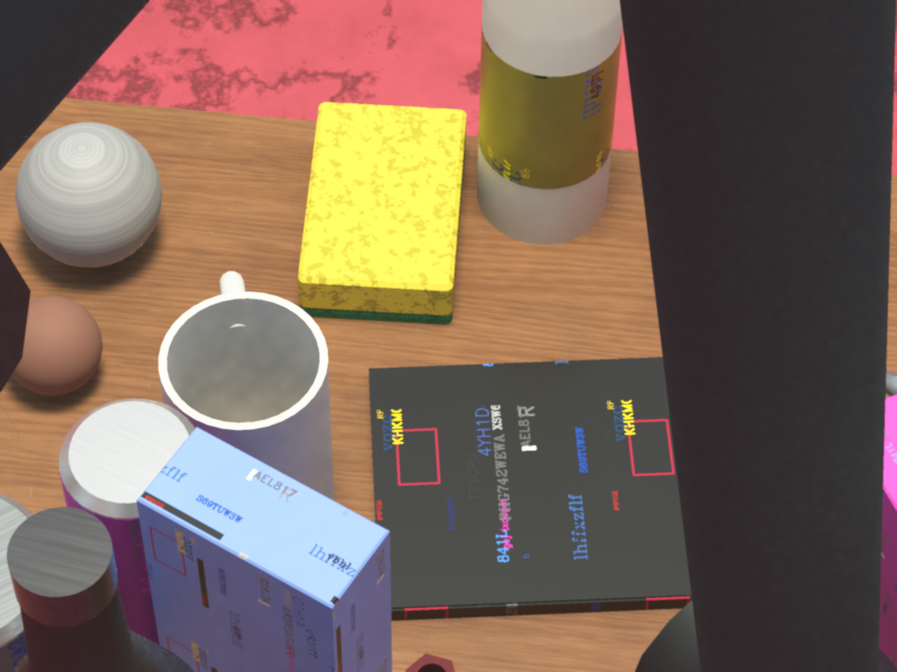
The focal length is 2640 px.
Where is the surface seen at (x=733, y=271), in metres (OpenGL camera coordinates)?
(0.065, 0.015, -0.602)

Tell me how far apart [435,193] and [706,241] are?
0.590 meters

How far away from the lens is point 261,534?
2.987 feet

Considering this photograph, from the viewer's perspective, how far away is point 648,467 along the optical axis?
3.671 ft

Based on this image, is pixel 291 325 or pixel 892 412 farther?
pixel 291 325

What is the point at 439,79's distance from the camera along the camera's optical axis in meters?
2.066

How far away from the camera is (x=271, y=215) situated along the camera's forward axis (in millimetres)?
1209

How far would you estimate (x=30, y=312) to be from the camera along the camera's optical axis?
1.124 metres

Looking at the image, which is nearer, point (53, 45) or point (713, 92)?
point (53, 45)

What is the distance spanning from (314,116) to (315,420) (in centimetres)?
103.4

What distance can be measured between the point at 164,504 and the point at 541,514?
23.3 centimetres

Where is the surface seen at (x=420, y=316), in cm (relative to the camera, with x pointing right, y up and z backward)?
(-1.2, 0.9, -116.9)

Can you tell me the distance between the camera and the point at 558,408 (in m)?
1.136

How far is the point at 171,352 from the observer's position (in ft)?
3.397

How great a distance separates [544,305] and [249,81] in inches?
36.35

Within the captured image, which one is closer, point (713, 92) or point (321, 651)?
point (713, 92)

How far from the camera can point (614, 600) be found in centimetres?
108.2

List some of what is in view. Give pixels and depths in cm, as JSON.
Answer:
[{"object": "book", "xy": [528, 488], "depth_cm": 111.2}, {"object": "sponge", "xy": [383, 213], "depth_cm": 117.4}]
